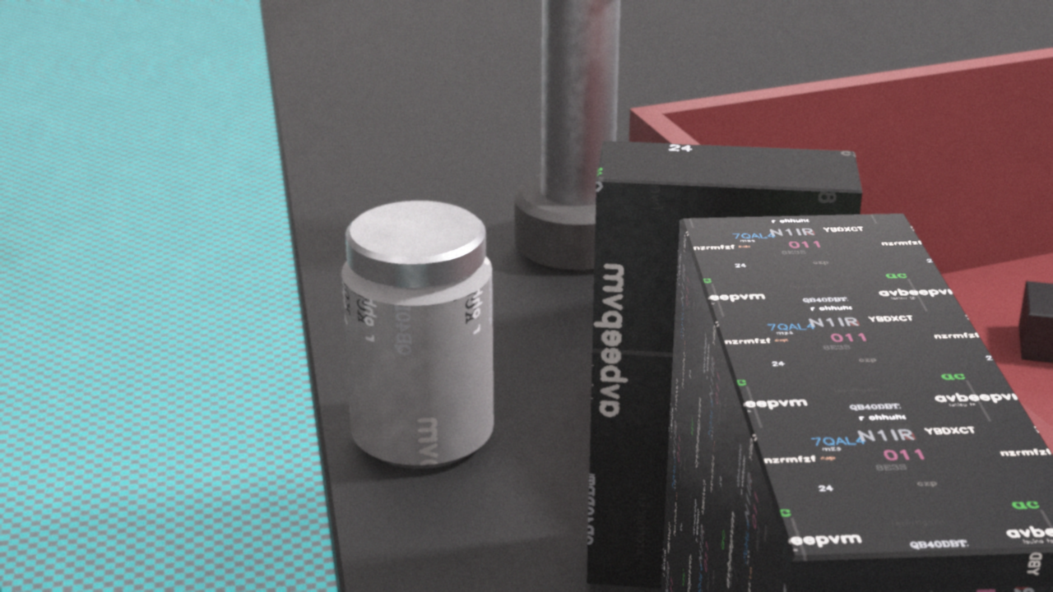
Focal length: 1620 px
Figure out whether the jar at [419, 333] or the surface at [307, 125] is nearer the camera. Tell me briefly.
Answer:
Closer: the jar at [419, 333]
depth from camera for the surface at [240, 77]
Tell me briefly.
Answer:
It's roughly 354.0 centimeters from the lens.
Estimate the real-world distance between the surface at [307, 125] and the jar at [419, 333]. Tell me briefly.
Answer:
42.7 centimeters or so.
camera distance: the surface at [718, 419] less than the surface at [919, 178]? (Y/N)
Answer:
Y
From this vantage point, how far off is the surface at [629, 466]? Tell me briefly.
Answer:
I'd say 61.3 centimeters.
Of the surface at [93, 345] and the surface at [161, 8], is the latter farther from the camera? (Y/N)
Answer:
Y
